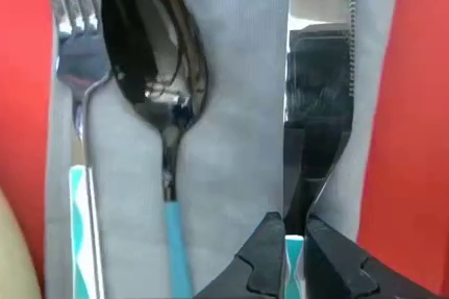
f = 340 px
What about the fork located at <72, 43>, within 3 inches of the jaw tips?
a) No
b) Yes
a) No
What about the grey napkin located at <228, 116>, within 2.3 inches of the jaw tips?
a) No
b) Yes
b) Yes
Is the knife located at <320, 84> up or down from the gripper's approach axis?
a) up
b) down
a) up
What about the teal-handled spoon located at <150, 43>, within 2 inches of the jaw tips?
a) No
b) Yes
a) No
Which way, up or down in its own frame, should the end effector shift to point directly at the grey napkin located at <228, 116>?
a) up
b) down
a) up
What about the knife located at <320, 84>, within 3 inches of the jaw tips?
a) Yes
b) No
a) Yes
